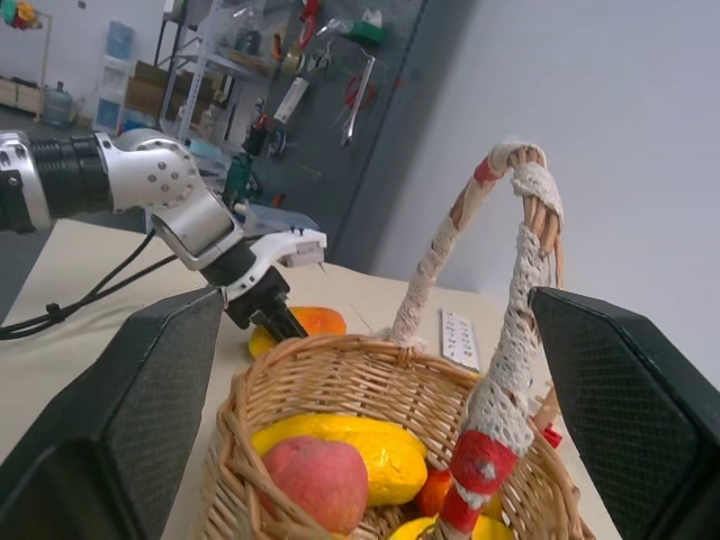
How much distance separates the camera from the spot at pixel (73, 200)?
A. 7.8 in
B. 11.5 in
B
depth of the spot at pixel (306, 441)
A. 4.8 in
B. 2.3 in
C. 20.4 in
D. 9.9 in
D
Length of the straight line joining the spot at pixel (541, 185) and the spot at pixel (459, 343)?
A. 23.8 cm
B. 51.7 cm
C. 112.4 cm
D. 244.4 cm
B
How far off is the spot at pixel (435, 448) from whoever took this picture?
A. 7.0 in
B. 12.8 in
B
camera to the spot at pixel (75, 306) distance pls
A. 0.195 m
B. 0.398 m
B
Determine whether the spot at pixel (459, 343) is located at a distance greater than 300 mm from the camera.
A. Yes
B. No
A
